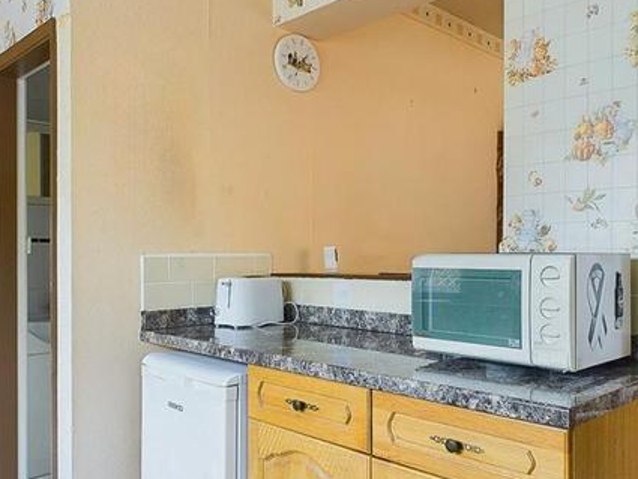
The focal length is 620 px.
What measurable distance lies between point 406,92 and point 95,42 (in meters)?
1.65

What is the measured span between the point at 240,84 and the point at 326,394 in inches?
57.9

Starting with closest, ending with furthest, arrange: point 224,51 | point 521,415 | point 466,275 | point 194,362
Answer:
point 521,415
point 466,275
point 194,362
point 224,51

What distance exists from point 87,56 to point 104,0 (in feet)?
0.69

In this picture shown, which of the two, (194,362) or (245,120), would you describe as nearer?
(194,362)

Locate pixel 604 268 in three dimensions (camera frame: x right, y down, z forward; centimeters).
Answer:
(64, 7, 133)

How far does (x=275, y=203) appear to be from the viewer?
2.65 metres

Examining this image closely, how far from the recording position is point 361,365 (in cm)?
148

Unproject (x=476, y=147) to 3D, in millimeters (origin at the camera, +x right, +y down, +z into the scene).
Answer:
(1004, -565, 3836)

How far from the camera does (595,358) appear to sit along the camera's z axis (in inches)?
50.6

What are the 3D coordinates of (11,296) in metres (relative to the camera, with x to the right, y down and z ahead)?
(-1.33, 0.26, 2.77)

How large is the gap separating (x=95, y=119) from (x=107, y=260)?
0.48 meters

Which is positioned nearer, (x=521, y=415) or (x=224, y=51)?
(x=521, y=415)

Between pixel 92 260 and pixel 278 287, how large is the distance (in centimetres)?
66

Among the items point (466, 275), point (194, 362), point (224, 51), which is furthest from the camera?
point (224, 51)

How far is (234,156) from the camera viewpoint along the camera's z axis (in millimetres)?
2516

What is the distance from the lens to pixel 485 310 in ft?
4.50

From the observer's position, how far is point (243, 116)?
2.55 meters

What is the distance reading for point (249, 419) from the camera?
177cm

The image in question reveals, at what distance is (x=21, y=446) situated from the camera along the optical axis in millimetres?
2811

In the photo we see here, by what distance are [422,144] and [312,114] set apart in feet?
2.75

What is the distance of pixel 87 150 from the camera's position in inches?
84.2
